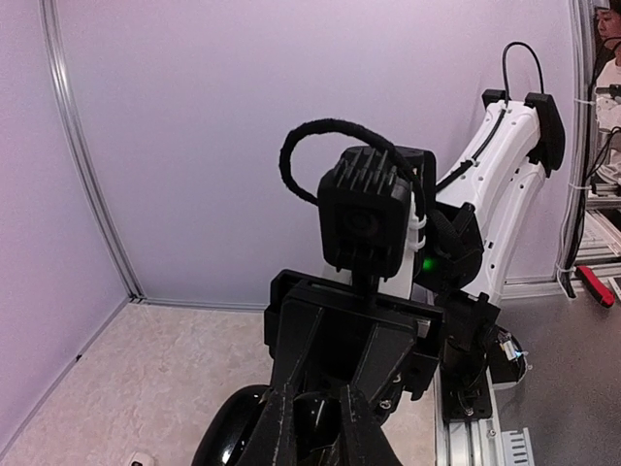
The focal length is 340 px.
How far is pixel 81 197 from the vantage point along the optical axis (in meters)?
0.68

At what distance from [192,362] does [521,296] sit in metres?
0.63

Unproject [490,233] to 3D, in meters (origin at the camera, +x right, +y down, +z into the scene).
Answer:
(0.217, 0.000, 0.377)

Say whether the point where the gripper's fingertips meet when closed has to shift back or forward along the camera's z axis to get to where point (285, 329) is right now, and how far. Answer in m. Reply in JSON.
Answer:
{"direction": "forward", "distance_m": 0.062}

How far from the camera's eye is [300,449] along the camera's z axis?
7.8 cm

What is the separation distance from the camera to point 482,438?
0.35 metres

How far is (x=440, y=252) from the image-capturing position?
0.26 meters

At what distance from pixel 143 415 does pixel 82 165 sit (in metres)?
0.57

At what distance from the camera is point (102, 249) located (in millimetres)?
745

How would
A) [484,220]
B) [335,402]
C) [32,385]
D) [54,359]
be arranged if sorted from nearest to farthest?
[335,402] → [484,220] → [32,385] → [54,359]

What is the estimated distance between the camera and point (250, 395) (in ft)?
0.36

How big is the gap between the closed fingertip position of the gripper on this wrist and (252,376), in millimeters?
479

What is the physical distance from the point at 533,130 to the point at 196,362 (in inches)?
24.72

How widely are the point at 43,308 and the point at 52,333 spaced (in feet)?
0.20

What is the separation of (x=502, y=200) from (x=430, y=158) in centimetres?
20.5

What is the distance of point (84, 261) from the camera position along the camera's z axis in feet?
2.26

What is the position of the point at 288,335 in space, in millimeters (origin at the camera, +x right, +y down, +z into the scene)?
(-11, 47, 154)

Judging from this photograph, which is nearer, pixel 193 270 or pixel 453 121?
pixel 453 121

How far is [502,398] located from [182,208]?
0.68 m

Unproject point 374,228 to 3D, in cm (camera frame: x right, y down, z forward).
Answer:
(2.4, -0.2, 13.2)

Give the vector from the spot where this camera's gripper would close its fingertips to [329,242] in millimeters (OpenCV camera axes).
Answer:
(6, -47, 51)

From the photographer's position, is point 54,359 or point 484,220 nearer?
point 484,220

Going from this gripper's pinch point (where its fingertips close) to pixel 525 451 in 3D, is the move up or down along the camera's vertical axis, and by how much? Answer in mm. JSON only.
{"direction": "down", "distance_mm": 224}

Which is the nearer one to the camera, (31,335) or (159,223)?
(31,335)

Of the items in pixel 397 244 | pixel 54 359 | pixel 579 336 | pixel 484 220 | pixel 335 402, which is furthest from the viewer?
pixel 54 359

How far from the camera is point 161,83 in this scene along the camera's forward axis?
0.57 metres

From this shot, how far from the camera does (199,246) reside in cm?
72.9
